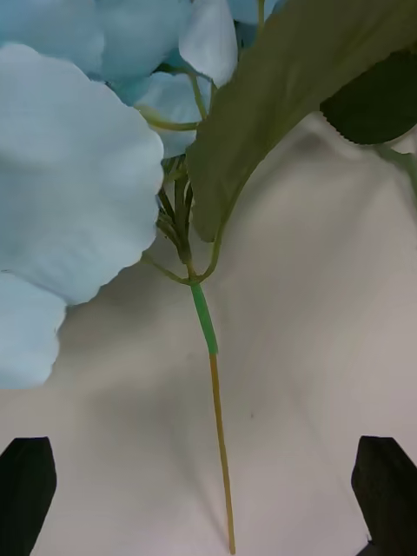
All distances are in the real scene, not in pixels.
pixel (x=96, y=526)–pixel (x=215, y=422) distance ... 3 inches
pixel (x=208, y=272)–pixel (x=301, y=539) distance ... 8 inches
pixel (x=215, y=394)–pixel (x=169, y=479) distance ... 2 inches
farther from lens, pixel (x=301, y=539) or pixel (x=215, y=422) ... Pixel (x=301, y=539)
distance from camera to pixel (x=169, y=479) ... 7 inches
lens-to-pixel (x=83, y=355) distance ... 6 inches
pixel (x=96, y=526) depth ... 6 inches
